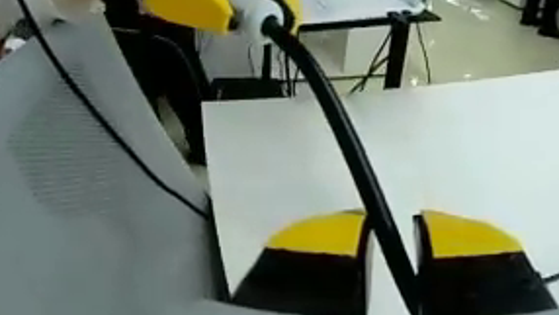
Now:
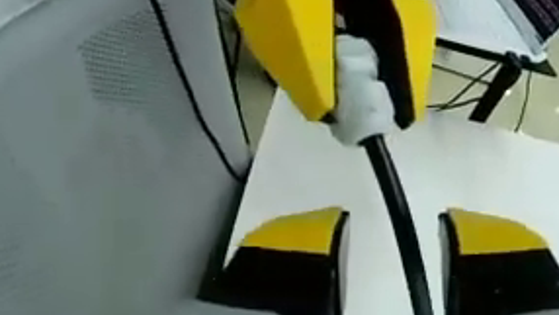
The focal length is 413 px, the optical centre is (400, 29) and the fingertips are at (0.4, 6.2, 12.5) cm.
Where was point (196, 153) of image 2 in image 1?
[156, 206]
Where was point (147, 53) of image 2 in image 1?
[75, 127]
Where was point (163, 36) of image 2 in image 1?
[83, 104]
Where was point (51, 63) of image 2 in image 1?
out of view
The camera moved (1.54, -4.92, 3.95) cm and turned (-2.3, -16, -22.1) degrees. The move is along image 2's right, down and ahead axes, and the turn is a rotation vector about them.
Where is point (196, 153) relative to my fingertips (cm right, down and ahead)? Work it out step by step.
Same point in image 1: (156, 206)
Lens distortion: too large to triangulate
Depth ≈ 31.3 cm
Right of the camera ≈ -17.6 cm
Down from the camera ≈ 10.7 cm
Offset = (right, down, depth) - fingertips = (-17.6, 10.7, 31.3) - (0.4, 6.2, 12.5) = (-18.0, 4.5, 18.8) cm
Between the fingers? no
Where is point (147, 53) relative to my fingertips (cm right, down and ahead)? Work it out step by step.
Same point in image 1: (75, 127)
Lens distortion: too large to triangulate
Depth ≈ 25.1 cm
Right of the camera ≈ -17.8 cm
Down from the camera ≈ 1.7 cm
Offset = (right, down, depth) - fingertips = (-17.8, 1.7, 25.1) - (0.4, 6.2, 12.5) = (-18.2, -4.5, 12.6) cm
Between the fingers? no
